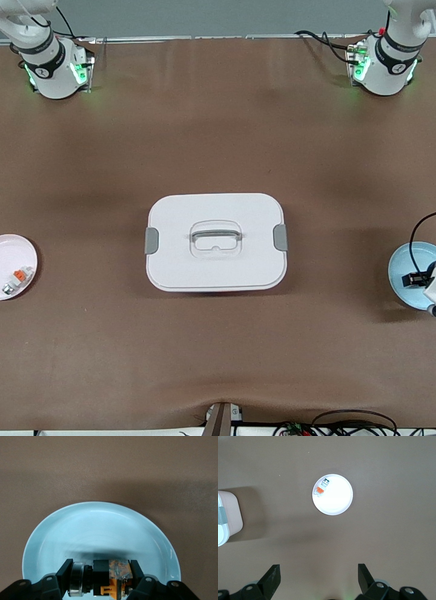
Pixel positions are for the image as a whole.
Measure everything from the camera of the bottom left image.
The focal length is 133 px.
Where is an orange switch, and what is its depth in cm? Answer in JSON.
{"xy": [112, 576], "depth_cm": 13.0}
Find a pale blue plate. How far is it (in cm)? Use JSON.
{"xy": [102, 528], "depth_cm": 14.9}
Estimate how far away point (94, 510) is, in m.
0.144
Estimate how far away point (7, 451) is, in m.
0.150
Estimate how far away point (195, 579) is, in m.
0.160
